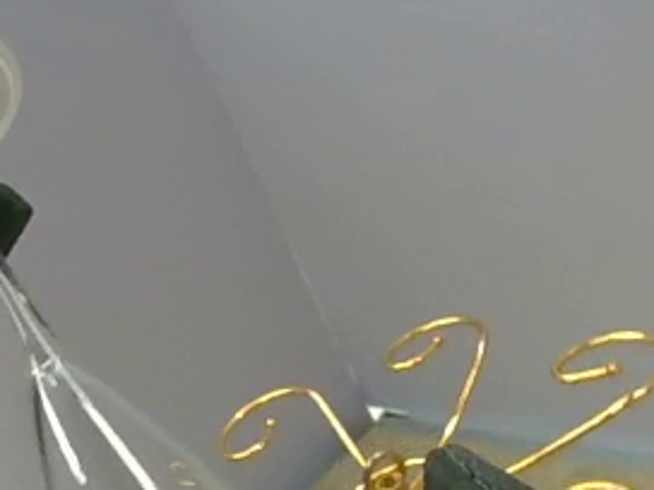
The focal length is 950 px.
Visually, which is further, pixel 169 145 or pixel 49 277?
pixel 169 145

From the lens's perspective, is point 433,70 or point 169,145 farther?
point 169,145

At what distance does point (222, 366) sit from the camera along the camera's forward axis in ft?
3.28

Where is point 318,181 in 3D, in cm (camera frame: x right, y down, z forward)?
(-1.1, -6.3, 98.2)

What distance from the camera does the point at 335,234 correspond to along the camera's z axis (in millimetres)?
1014

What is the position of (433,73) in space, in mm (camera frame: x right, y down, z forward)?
(84, -138, 814)

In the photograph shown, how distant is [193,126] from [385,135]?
0.21 meters

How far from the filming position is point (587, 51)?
71.7cm

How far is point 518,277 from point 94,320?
39.5 cm

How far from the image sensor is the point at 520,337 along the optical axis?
0.92 metres

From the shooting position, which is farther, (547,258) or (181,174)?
(181,174)

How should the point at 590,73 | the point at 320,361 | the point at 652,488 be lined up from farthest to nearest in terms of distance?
1. the point at 320,361
2. the point at 652,488
3. the point at 590,73

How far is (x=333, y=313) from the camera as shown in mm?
1090

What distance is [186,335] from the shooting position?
0.97 metres

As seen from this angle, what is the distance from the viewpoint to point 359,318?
1065 mm

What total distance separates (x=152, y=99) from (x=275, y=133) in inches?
5.09

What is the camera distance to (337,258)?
1031 mm

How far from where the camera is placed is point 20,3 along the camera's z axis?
33.98 inches

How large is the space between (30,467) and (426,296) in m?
0.42

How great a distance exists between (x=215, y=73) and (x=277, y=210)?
0.530 feet

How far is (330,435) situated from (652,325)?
1.365 ft

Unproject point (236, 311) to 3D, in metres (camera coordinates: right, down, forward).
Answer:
(-0.097, 0.071, 1.014)

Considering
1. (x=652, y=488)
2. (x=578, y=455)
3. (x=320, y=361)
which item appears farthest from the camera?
(x=320, y=361)
